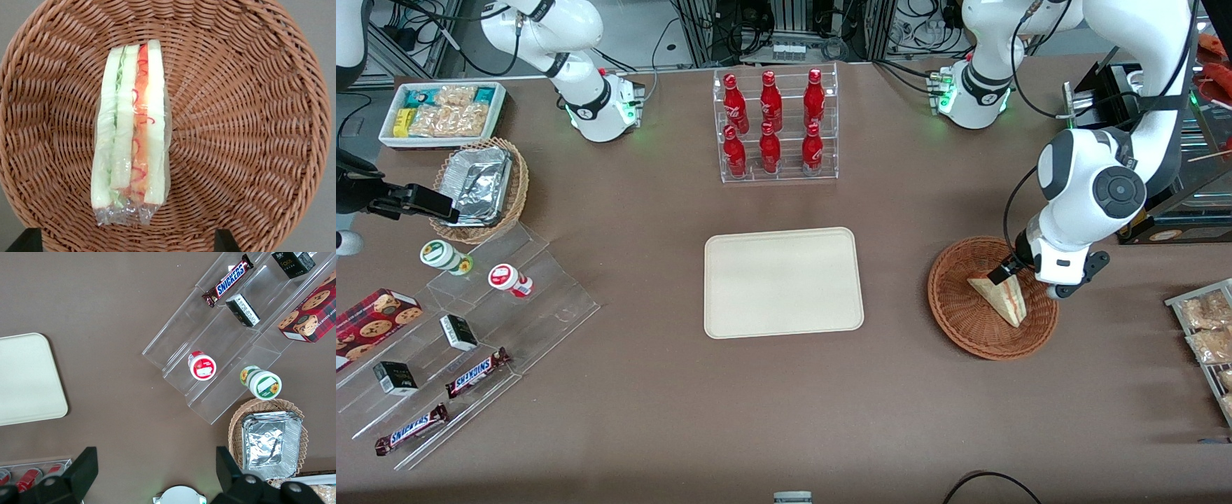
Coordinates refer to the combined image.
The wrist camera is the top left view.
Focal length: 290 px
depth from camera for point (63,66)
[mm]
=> The camera is 278 millimeters from point (63,66).
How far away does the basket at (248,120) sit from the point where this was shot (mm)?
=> Its depth is about 288 millimeters.
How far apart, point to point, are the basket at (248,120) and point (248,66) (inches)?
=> Looks like 2.0 inches.
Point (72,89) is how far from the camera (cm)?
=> That's 28.5 centimeters.
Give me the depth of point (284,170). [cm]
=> Estimated at 27.4 centimeters.
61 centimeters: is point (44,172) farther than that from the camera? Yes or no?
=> No
